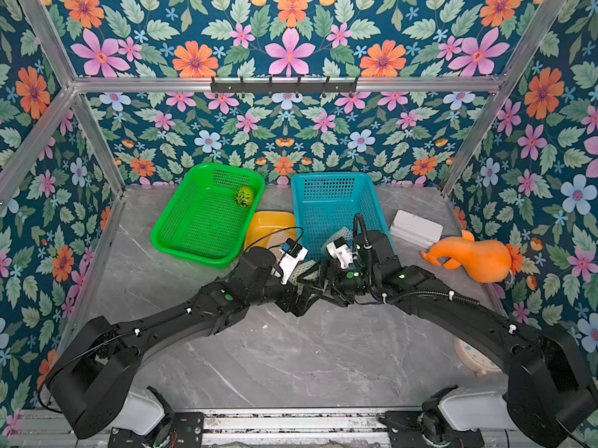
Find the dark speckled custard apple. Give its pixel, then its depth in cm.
(244, 197), 111.1 cm
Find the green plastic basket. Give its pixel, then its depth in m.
(204, 223), 1.117 m
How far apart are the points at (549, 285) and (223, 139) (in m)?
0.973
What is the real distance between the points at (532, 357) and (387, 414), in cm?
43.6
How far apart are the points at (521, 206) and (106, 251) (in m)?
1.210
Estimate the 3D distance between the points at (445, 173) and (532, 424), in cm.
94.1
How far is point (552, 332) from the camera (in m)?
0.453
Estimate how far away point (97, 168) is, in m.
1.144
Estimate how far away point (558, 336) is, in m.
0.448
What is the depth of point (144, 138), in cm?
111.0
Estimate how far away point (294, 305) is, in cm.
73.0
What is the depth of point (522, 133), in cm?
90.8
